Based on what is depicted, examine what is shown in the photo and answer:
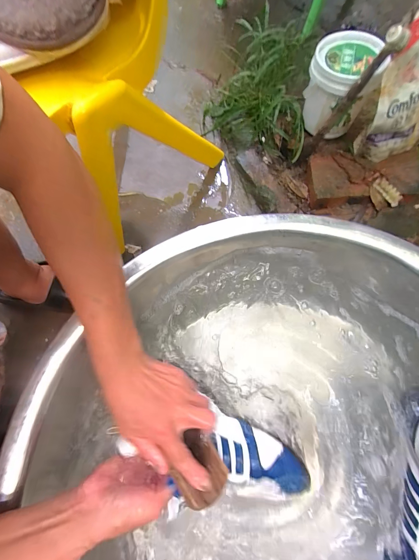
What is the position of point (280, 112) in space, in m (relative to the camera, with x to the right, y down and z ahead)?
(0.155, -0.363, 0.559)

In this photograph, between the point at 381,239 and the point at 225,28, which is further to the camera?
the point at 225,28

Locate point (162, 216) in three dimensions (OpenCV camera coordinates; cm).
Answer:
(-10.3, -14.0, 56.8)

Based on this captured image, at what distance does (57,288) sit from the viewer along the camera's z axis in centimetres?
46.1

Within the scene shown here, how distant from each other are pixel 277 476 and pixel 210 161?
1.867 ft

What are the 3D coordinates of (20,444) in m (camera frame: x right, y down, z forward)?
(-0.210, 0.183, 0.286)

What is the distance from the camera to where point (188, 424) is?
281 mm

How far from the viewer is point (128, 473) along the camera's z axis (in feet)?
0.991

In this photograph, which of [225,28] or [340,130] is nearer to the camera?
[340,130]

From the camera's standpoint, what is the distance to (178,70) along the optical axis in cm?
70.1

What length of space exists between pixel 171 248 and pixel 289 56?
0.527 meters

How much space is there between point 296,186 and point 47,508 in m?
0.621

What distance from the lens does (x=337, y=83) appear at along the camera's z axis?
1.454 feet

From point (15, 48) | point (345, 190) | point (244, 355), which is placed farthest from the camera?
point (345, 190)

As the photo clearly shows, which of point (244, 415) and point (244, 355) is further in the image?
point (244, 355)

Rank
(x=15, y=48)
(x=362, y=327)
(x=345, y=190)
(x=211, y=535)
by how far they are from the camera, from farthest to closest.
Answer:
(x=345, y=190), (x=362, y=327), (x=211, y=535), (x=15, y=48)

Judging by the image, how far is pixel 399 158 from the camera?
0.517m

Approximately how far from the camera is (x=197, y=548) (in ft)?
1.021

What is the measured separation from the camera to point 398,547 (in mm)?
307

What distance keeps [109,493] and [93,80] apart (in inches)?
18.74

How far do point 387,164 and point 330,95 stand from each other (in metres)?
0.179

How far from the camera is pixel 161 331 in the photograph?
39.0 centimetres

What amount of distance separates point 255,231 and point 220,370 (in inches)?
8.21
